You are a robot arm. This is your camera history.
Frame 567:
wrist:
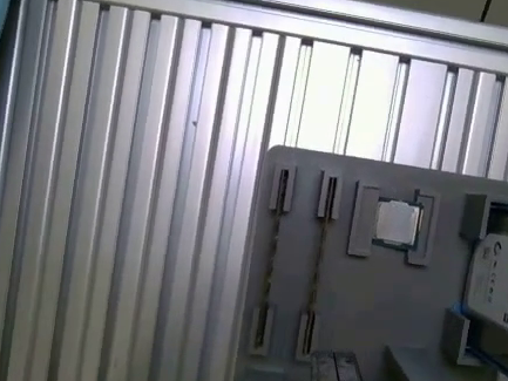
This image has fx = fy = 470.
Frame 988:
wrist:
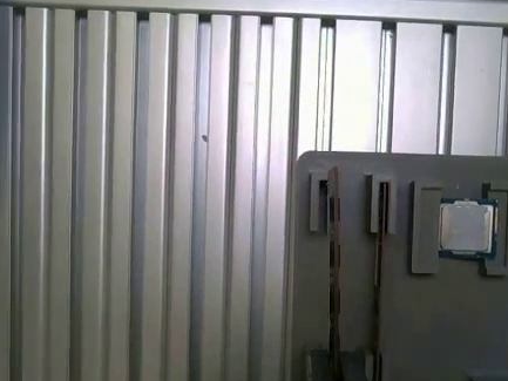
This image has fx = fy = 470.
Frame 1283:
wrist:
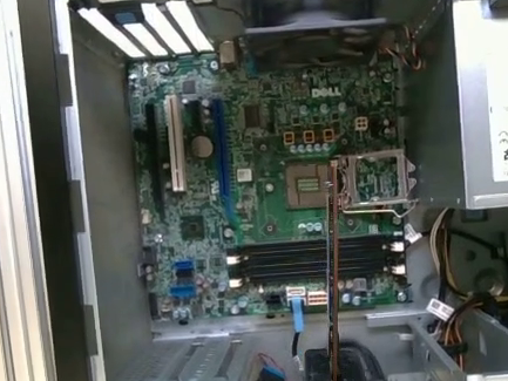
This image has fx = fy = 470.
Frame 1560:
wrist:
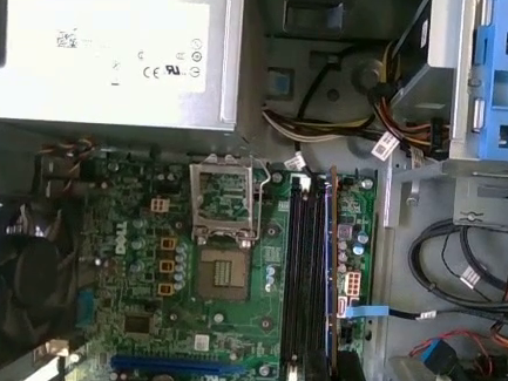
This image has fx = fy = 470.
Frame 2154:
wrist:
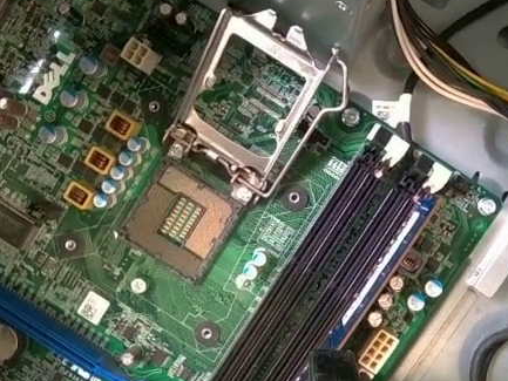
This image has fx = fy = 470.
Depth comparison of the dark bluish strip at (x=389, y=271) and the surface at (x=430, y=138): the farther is the surface at (x=430, y=138).
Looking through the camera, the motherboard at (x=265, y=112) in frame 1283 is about 0.434 metres away.
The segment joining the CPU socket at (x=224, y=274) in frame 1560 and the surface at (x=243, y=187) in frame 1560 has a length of 0.072 metres.
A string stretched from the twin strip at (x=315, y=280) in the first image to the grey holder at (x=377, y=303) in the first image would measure 0.053 metres.
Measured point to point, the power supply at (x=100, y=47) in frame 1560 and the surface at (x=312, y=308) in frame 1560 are 0.237 metres apart.
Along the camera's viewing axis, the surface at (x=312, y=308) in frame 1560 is 0.361 metres out.
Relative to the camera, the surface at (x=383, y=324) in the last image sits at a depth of 0.196 metres.
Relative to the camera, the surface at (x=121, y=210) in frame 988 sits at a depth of 0.310 metres.
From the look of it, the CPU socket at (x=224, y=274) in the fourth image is 0.373 metres from the camera.
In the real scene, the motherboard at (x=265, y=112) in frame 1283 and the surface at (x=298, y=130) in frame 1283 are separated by 0.035 metres, point to point.
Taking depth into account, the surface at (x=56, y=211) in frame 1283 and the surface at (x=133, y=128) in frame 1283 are 0.170 metres apart.
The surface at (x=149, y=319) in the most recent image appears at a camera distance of 0.219 metres.
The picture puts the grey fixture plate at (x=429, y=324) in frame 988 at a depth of 0.283 metres.
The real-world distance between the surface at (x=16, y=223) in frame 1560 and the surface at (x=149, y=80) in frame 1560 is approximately 0.112 metres.
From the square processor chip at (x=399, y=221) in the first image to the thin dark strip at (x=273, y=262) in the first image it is 0.103 metres.
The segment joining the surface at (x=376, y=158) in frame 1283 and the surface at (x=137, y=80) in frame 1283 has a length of 0.231 metres.
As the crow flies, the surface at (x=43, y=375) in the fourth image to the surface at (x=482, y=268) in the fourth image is 0.345 metres.
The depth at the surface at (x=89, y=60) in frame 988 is 0.314 metres.
